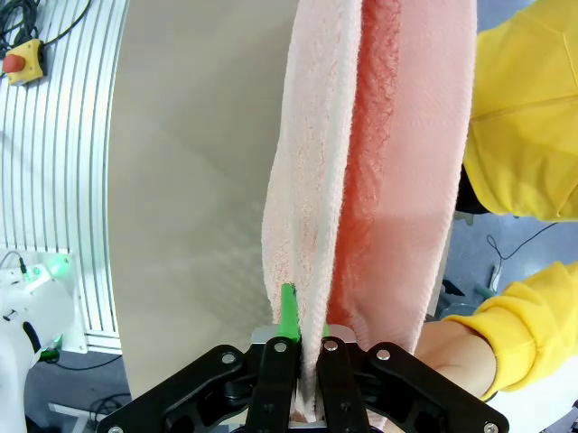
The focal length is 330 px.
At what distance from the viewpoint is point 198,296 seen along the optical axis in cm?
50.2

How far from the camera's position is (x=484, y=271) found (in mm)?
1741

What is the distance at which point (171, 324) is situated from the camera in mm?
502

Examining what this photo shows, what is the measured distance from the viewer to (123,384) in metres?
1.512

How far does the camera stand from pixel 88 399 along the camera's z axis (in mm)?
1489

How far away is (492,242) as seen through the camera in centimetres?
170.5

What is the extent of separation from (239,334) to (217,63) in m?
0.434

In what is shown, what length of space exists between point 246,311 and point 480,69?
0.617 m

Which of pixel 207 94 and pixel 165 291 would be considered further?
pixel 165 291

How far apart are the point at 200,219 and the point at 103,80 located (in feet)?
1.178

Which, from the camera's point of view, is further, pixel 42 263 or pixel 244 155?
pixel 42 263

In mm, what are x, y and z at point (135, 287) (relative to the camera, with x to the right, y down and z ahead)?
(-248, 103, 478)

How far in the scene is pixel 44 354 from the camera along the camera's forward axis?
1.860 feet

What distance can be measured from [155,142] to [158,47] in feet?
0.481

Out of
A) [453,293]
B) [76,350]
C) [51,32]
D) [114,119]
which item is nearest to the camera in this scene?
[114,119]

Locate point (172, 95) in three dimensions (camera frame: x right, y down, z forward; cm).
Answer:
(-17.3, -18.7, 43.2)

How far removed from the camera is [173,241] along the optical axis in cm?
47.7

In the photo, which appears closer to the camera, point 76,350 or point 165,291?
point 165,291

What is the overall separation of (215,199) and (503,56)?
551mm

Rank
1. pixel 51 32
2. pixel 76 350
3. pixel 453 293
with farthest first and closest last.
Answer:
1. pixel 453 293
2. pixel 76 350
3. pixel 51 32

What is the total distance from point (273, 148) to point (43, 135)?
1.588 ft

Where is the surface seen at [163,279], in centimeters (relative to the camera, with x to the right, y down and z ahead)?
(-20.1, 8.9, 48.5)

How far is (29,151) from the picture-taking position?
1.688 ft
